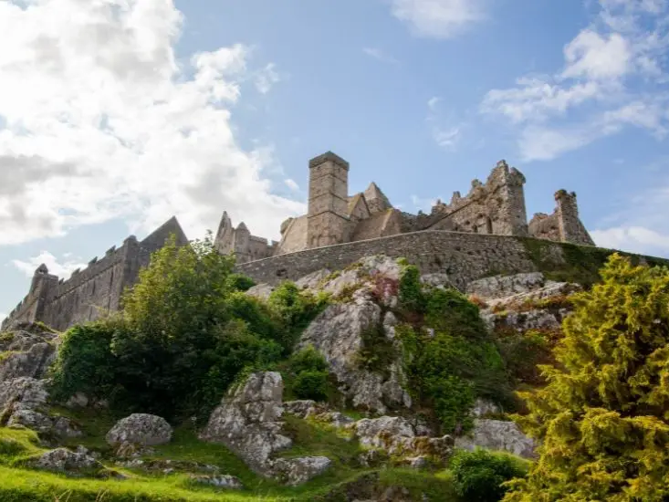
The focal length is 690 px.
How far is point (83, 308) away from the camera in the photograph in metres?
44.9

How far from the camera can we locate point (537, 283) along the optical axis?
33605 mm

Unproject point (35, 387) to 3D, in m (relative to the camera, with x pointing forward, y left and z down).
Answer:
(22.57, 9.83, 4.48)

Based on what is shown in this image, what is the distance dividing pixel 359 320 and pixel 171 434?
28.5 ft

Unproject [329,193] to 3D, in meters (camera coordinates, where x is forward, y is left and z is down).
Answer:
(44.09, 0.35, -3.72)

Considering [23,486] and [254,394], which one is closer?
[23,486]

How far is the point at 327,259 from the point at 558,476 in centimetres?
2226

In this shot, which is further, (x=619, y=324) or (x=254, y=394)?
(x=254, y=394)

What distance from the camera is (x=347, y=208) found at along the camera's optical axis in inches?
1800

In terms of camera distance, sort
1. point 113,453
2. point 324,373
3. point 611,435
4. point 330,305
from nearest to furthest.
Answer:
1. point 611,435
2. point 113,453
3. point 324,373
4. point 330,305

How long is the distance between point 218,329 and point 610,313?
14201 millimetres

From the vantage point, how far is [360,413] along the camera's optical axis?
22983mm

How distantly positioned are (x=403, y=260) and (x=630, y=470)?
17.9m

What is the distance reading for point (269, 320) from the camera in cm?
2860

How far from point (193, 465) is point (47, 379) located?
7942 millimetres

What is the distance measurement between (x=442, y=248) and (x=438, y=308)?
23.0 feet

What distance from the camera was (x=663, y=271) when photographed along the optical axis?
16.2 m

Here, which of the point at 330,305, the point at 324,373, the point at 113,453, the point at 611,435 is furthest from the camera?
the point at 330,305

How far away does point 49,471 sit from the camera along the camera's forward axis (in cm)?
1662

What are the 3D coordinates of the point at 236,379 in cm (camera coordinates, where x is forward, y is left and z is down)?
(2291, 326, 428)

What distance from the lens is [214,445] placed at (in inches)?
814

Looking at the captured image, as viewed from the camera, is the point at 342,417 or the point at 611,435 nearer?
the point at 611,435

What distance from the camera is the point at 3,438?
17.5 metres
